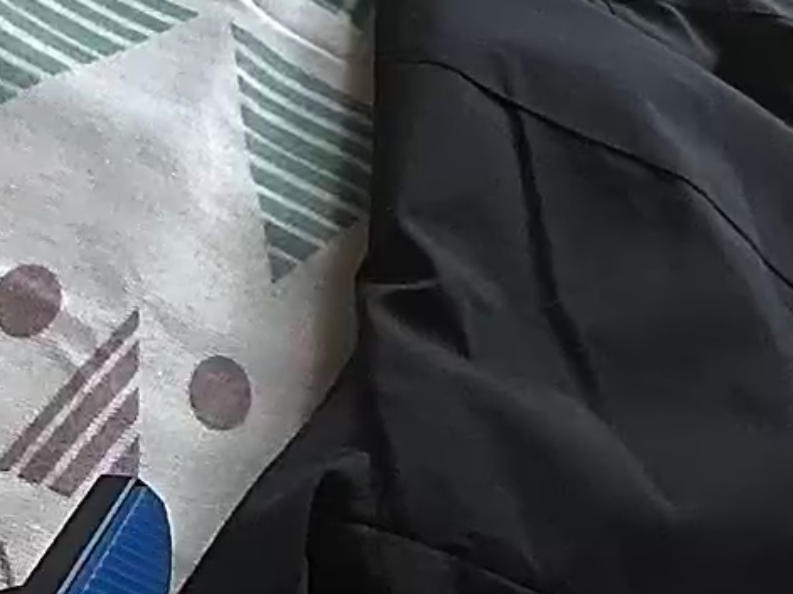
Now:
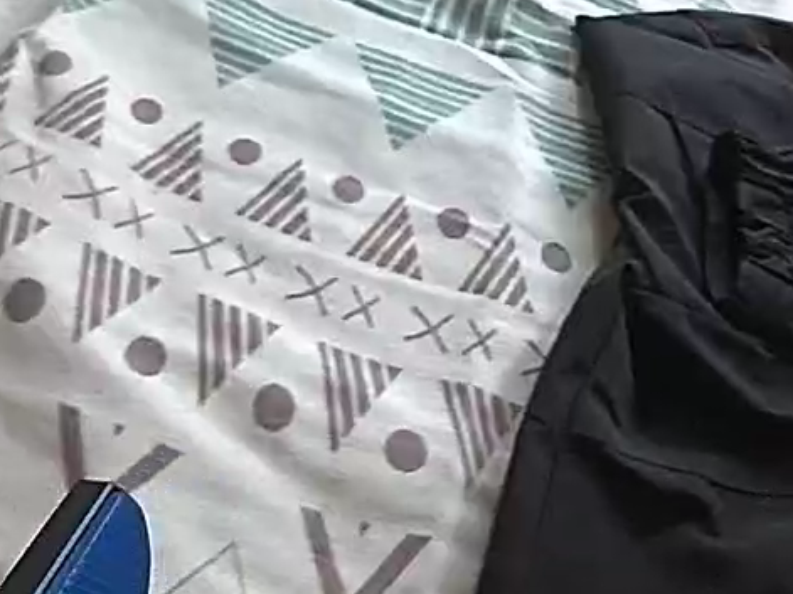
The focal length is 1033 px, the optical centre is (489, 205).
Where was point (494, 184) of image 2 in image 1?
[132, 218]
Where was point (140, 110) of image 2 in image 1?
out of view
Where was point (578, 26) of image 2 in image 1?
out of view
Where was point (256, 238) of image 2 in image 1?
out of view
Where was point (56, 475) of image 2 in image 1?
out of view
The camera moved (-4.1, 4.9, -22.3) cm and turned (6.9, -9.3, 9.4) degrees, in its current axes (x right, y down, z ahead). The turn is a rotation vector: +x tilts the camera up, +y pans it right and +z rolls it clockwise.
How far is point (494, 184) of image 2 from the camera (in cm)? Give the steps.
Same point in image 1: (132, 218)
Lens distortion: too large to triangulate
Estimated depth ≈ 45.4 cm
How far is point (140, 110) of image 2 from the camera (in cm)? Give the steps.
Same point in image 1: out of view, so can't triangulate
Estimated depth ≈ 41.6 cm
